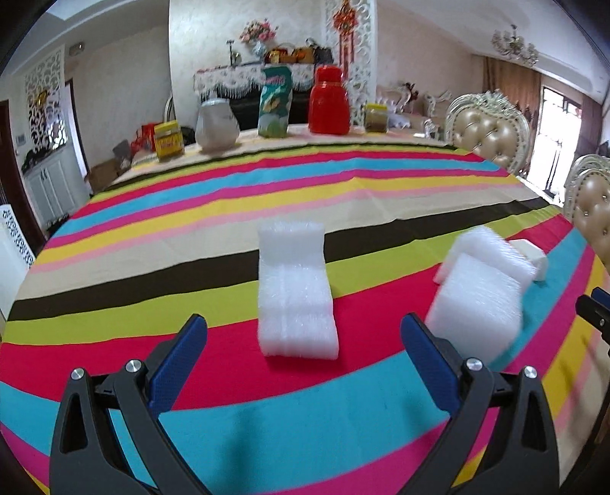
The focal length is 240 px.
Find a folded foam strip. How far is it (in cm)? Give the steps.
Position in the image: (297, 289)
Endpoints: (258, 290), (330, 290)
Apparent size = 330 − 258 = 72 px
Real size ≈ 5.0 cm
Depth = focal length × real size / apparent size = 240 × 5.0 / 72 = 16.7 cm
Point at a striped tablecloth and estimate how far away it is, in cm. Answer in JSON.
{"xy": [229, 430], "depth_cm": 10.9}
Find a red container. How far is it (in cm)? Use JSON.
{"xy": [329, 101], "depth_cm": 62.0}
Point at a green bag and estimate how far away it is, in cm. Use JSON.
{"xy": [275, 103], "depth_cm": 59.0}
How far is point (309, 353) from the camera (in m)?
0.14
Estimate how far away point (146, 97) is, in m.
2.15
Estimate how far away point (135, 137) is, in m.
2.42
